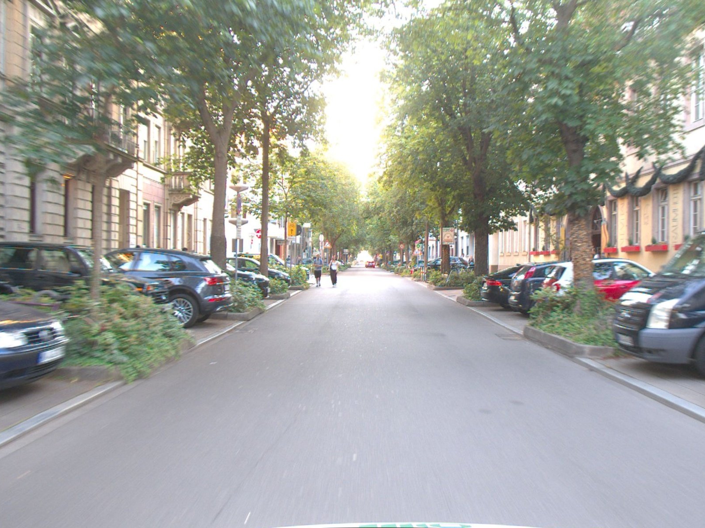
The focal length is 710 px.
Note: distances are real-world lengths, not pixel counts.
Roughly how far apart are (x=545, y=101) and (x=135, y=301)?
314 inches

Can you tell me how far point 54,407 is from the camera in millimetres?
7709

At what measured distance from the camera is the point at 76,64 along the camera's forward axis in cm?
827

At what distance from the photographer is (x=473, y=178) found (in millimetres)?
24252

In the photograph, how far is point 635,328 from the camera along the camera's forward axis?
9.49 m

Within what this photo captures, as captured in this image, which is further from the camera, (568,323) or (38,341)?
(568,323)

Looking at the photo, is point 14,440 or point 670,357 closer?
point 14,440

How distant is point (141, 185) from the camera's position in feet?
103

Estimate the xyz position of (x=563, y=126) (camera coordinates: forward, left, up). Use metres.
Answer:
(13.22, -3.96, 2.46)

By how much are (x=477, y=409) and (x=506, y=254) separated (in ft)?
140

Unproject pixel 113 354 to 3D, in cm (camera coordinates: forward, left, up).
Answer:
(936, 309, -112)

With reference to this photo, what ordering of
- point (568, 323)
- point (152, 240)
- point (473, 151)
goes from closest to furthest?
point (568, 323), point (473, 151), point (152, 240)

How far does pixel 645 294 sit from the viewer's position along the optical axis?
31.5 feet

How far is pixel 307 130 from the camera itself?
992 inches

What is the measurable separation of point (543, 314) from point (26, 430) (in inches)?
443

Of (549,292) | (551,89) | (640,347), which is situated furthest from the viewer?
(549,292)

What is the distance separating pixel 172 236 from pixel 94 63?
28434 mm

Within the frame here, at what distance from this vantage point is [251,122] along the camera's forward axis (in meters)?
25.8

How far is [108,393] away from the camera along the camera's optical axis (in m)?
8.76

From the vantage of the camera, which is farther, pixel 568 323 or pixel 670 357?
pixel 568 323

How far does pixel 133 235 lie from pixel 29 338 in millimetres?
23161

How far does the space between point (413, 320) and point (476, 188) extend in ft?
24.5

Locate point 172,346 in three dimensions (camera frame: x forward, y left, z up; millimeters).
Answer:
(11654, 2913, -1272)
